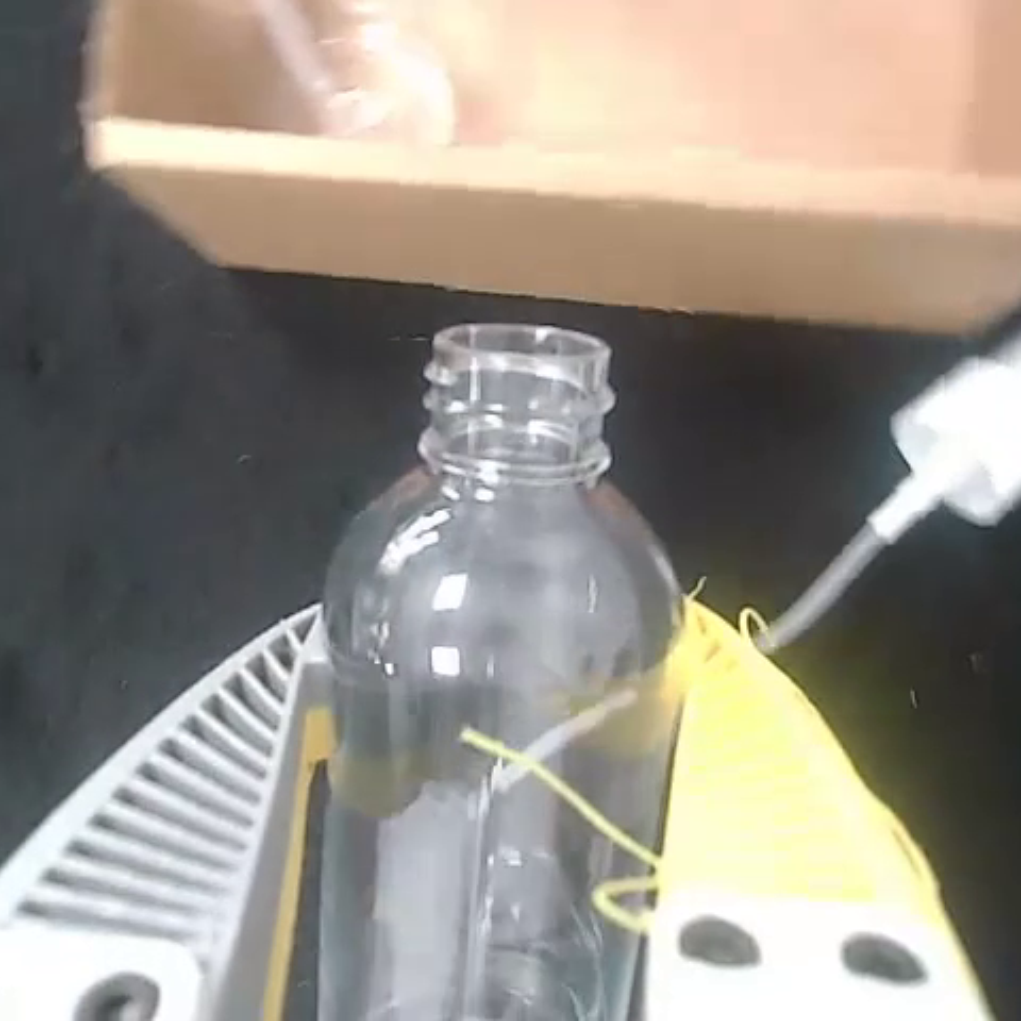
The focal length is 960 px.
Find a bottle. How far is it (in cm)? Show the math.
Position in the image: (505, 600)
Edges: (331, 671), (670, 676)
Apparent span = √((670 − 331)² + (676 − 671)²) = 339 px
True span ≈ 3.8 cm
Depth = focal length × true span ÷ apparent span = 960 × 3.8 ÷ 339 = 10.8 cm
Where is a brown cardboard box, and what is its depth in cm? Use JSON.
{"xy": [783, 118], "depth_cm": 20.3}
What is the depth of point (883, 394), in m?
0.20
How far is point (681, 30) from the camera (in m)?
0.21
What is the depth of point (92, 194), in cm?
22.6
